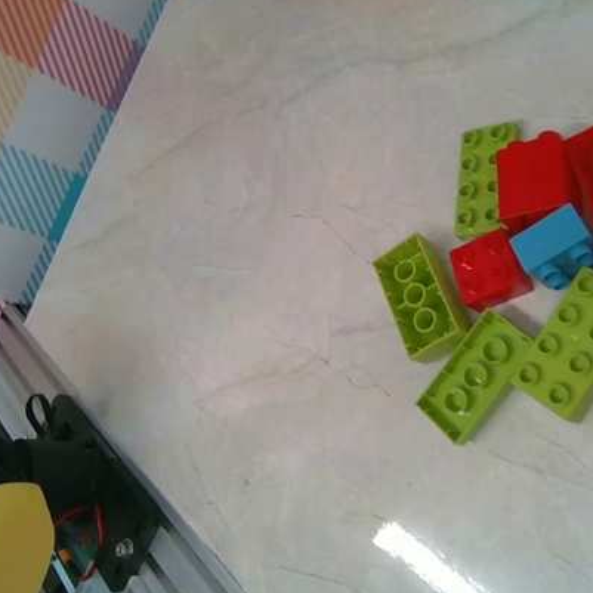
Left or right: in which direction does the blue brick seen at (x=559, y=246) need to move to be horizontally centred, with the camera kept still?
Left.
Advancing 400 mm: do the gripper fingertips pass the blue brick seen at (x=559, y=246)?
Yes.
